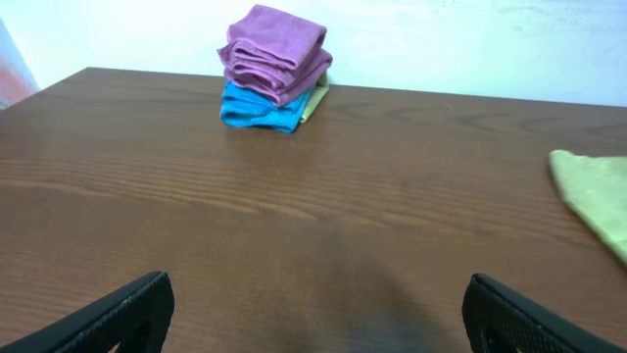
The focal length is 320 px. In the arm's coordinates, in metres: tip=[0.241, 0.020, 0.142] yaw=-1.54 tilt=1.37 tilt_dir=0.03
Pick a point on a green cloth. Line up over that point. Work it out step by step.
Green cloth: at (591, 177)
Spot straight below the gripper: below the image
Gap right in the image ≈ 0.339 m
Gap up in the image ≈ 0.249 m
Image right, in the arm's axes = (cos(yaw), sin(yaw)) = (cos(-1.54), sin(-1.54)) = (0.031, -1.000)
Image up, in the arm's axes = (-sin(yaw), cos(yaw)) = (1.000, 0.031)
Move = gap right * image right + gap up * image up = 0.339 * (0.031, -1.000) + 0.249 * (1.000, 0.031) = (0.260, -0.331) m
Goal = tip + move = (0.241, 0.020) + (0.260, -0.331) = (0.501, -0.311) m
Distance to move = sqrt(0.260^2 + (-0.331)^2) = 0.421 m
Lined up to begin with (within 0.02 m)? 0.421 >= 0.02, so no
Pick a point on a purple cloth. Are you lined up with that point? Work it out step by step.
Purple cloth: at (275, 58)
Spot straight below the gripper: below the image
Gap right in the image ≈ -0.051 m
Gap up in the image ≈ 0.357 m
Image right, in the arm's axes = (cos(yaw), sin(yaw)) = (cos(-1.54), sin(-1.54)) = (0.031, -1.000)
Image up, in the arm's axes = (-sin(yaw), cos(yaw)) = (1.000, 0.031)
Move = gap right * image right + gap up * image up = -0.051 * (0.031, -1.000) + 0.357 * (1.000, 0.031) = (0.355, 0.062) m
Goal = tip + move = (0.241, 0.020) + (0.355, 0.062) = (0.596, 0.082) m
Distance to move = sqrt(0.355^2 + 0.062^2) = 0.360 m
Lined up (within 0.02 m)? 0.360 >= 0.02, so no
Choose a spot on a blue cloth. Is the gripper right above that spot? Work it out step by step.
Blue cloth: at (249, 111)
Spot straight below the gripper: below the image
Gap right in the image ≈ -0.091 m
Gap up in the image ≈ 0.359 m
Image right, in the arm's axes = (cos(yaw), sin(yaw)) = (cos(-1.54), sin(-1.54)) = (0.031, -1.000)
Image up, in the arm's axes = (-sin(yaw), cos(yaw)) = (1.000, 0.031)
Move = gap right * image right + gap up * image up = -0.091 * (0.031, -1.000) + 0.359 * (1.000, 0.031) = (0.356, 0.102) m
Goal = tip + move = (0.241, 0.020) + (0.356, 0.102) = (0.597, 0.122) m
Distance to move = sqrt(0.356^2 + 0.102^2) = 0.370 m
Lined up (within 0.02 m)? 0.370 >= 0.02, so no
